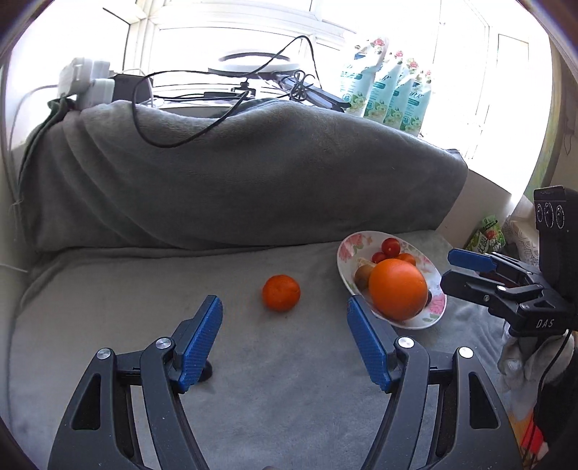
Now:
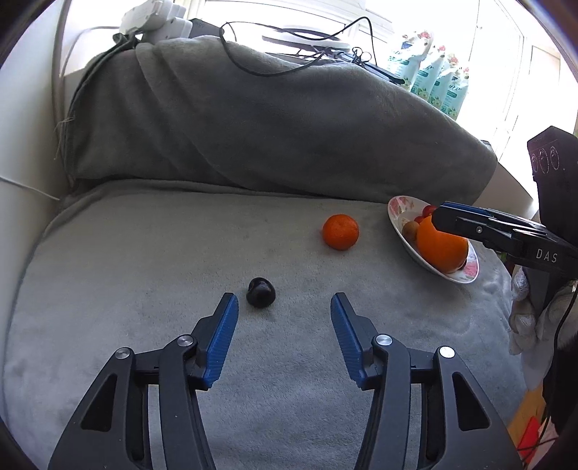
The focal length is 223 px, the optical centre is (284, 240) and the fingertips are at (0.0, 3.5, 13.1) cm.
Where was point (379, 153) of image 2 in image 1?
[324, 194]
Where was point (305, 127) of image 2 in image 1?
[231, 186]
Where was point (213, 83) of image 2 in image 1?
[131, 156]
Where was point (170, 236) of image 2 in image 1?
[121, 312]
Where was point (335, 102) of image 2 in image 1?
[261, 153]
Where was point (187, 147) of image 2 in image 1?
[125, 218]
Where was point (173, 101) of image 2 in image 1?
[103, 176]
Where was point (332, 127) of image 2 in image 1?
[262, 180]
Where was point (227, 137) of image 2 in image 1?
[158, 206]
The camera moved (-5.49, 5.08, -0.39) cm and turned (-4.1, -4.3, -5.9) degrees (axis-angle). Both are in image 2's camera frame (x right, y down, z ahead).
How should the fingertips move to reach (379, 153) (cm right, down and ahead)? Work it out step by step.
Same point in image 1: (324, 194)
Lens distortion: too large to triangulate
Depth ≈ 28.1 cm
Right of the camera ≈ 13.6 cm
Down from the camera ≈ -12.5 cm
Offset = (right, down, depth) - fingertips = (13.6, -12.5, 28.1) - (0.0, 3.5, 13.1) = (13.6, -16.0, 15.0) cm
Between the fingers? no
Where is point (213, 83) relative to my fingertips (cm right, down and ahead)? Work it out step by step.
Same point in image 1: (131, 156)
Lens distortion: too large to triangulate
Depth ≈ 17.7 cm
Right of the camera ≈ -7.3 cm
Down from the camera ≈ -16.0 cm
Offset = (right, down, depth) - fingertips = (-7.3, -16.0, 17.7) - (0.0, 3.5, 13.1) = (-7.3, -19.5, 4.6) cm
Between the fingers? no
